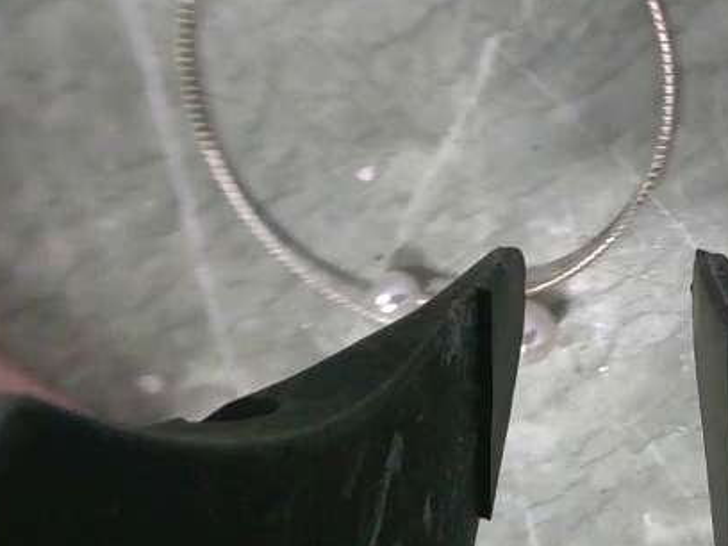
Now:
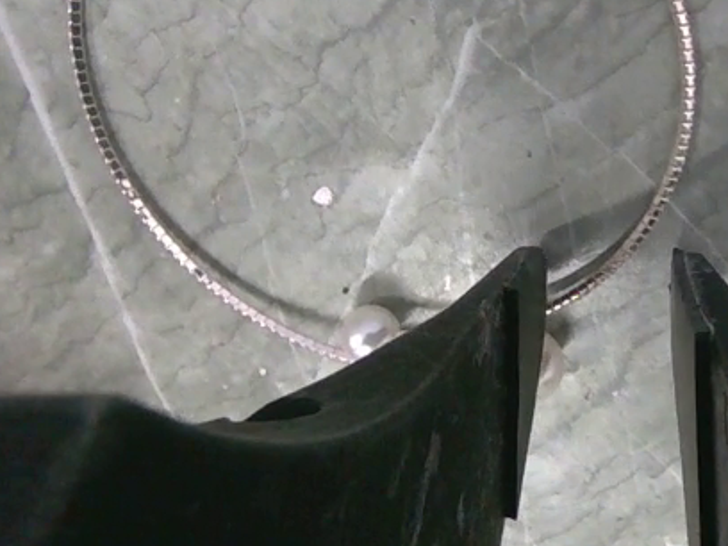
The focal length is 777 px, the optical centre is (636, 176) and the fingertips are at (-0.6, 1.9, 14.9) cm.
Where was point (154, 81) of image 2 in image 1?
[242, 70]
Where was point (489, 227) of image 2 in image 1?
[500, 210]
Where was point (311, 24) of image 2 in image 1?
[366, 29]
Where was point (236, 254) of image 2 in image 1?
[294, 220]
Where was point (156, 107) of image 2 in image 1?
[242, 92]
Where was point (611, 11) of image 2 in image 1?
[605, 29]
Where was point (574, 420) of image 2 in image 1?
[566, 391]
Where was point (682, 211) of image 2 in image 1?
[663, 205]
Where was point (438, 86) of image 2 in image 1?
[463, 85]
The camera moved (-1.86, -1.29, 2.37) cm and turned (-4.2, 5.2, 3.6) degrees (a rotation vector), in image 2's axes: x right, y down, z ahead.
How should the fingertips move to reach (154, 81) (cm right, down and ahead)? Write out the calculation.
Same point in image 1: (242, 70)
Lens distortion: small
With the camera's turn undone = (242, 70) rotated by (4.2, -5.2, -3.6) degrees = (135, 33)
Parallax in y = 33 - 81 = -48 px
Pixels from centre = 33 - 176 = -143 px
Depth = (focal length · move down - pixels from centre · move ahead) / parallax = (777 · (-1.29) - (-143) · 2.37) / (-48) = (-1002.33 - (-338.91)) / (-48) = -663.42 / (-48) = 13.8 cm
Right of the camera = (x - centre x) · depth / focal length = (154 - 636) · 13.8 / 777 = -8.6 cm
Down from the camera = (y - centre y) · depth / focal length = (81 - 176) · 13.8 / 777 = -1.7 cm
Offset = (right, down, depth) - fingertips = (-8.6, -1.7, 13.8) - (-0.6, 1.9, 14.9) = (-8.0, -3.6, -1.1) cm
If I closed now, would that point be between the fingertips? no
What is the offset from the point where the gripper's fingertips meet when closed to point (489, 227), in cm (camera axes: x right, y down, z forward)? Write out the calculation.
Same point in image 1: (500, 210)
Lens distortion: small
With the camera's turn undone = (500, 210) rotated by (4.2, -5.2, -3.6) degrees = (427, 164)
Parallax in y = 164 - 227 = -63 px
Pixels from centre = 164 - 176 = -12 px
Depth = (focal length · move down - pixels from centre · move ahead) / parallax = (777 · (-1.29) - (-12) · 2.37) / (-63) = (-1002.33 - (-28.44)) / (-63) = -973.89 / (-63) = 15.5 cm
Right of the camera = (x - centre x) · depth / focal length = (489 - 636) · 15.5 / 777 = -2.9 cm
Down from the camera = (y - centre y) · depth / focal length = (227 - 176) · 15.5 / 777 = 1.0 cm
Offset = (right, down, depth) - fingertips = (-2.9, 1.0, 15.5) - (-0.6, 1.9, 14.9) = (-2.3, -0.9, 0.6) cm
If I closed now, would that point be between the fingertips? maybe
